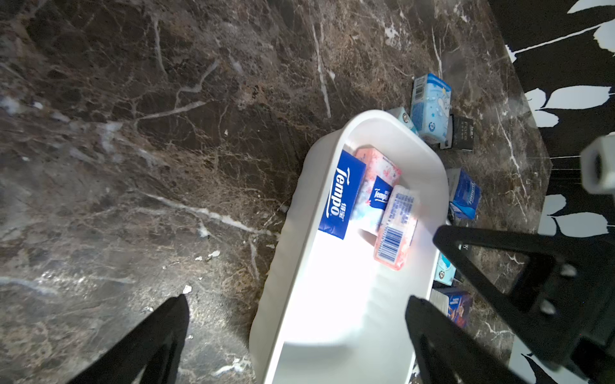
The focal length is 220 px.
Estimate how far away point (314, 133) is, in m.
0.22
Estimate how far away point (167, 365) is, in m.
0.08
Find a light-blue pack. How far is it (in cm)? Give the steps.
Position in the image: (430, 108)
Endpoints: (410, 106), (449, 110)
Size in the image = √((449 − 410)² + (110 − 106)²) = 39 px
Physical size ≈ 5.2 cm
Distance = focal length × physical size ÷ size in the image = 220 × 5.2 ÷ 39 = 29.3 cm
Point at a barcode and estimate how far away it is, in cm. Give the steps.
Position in the image: (391, 239)
Endpoints: (385, 259), (394, 228)
Size in the image = √((394 − 385)² + (259 − 228)²) = 32 px
Physical size ≈ 3.0 cm
Distance = focal length × physical size ÷ size in the image = 220 × 3.0 ÷ 32 = 20.6 cm
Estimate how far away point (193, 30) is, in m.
0.16
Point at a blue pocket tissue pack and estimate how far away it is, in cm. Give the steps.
Position in the image: (464, 191)
Endpoints: (462, 169), (467, 218)
Size in the image = √((467 − 462)² + (218 − 169)²) = 49 px
Physical size ≈ 7.8 cm
Distance = focal length × physical size ÷ size in the image = 220 × 7.8 ÷ 49 = 35.0 cm
